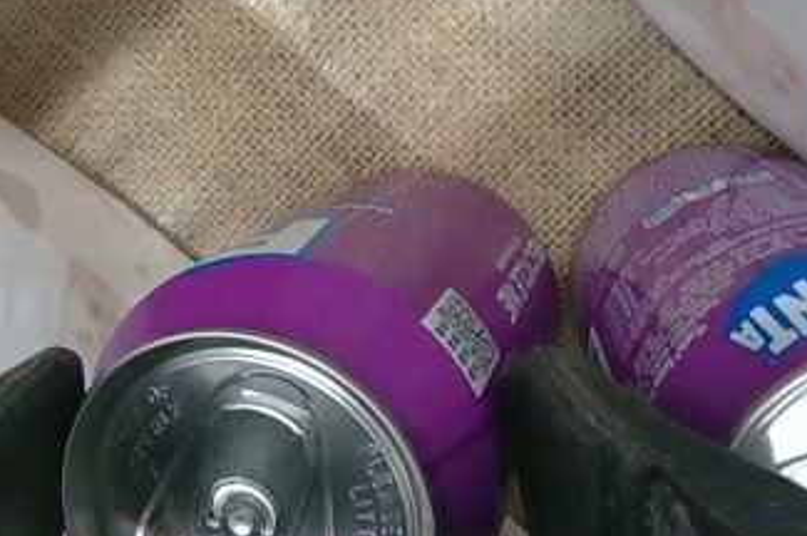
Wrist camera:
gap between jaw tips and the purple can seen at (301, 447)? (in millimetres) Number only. 32
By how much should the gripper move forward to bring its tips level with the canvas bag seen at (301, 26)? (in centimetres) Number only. 10
